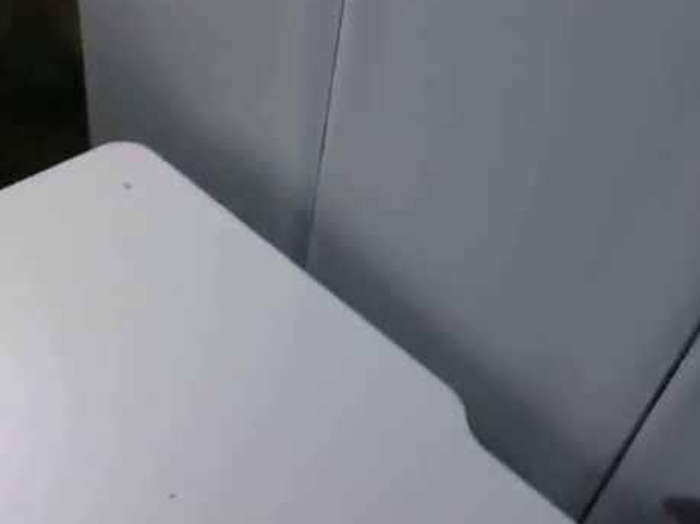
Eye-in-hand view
The z-distance from the camera to the grey wall at (534, 146) is 29.2 inches.
The scene depth at the bench at (109, 377) is 31.9 inches.
As far as I can tell, the spot at (296, 341) is 34.3 inches from the camera.
In this photo, of the spot at (11, 224) and the spot at (199, 90), the more distant one is the spot at (199, 90).
